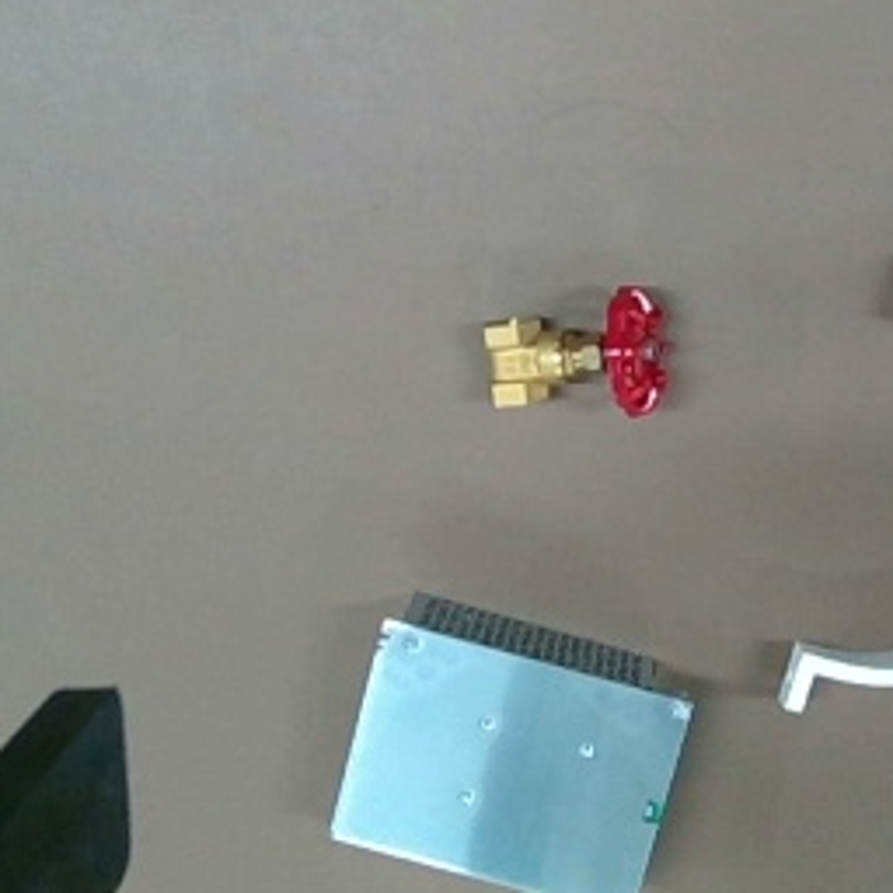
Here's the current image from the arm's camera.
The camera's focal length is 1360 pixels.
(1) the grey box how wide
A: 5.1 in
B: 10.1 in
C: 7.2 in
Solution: A
